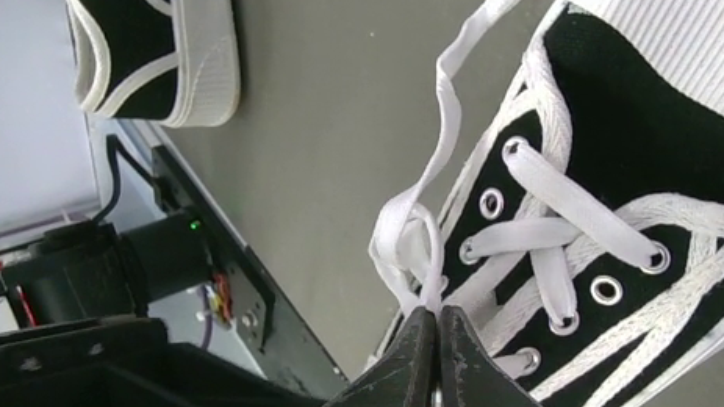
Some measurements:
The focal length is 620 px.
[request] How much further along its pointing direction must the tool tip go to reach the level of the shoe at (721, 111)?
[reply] About 2.6 cm.
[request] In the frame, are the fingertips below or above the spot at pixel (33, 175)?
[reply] Below.
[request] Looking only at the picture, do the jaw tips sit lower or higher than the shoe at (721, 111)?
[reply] Lower.
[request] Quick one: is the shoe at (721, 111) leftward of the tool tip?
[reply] Nope
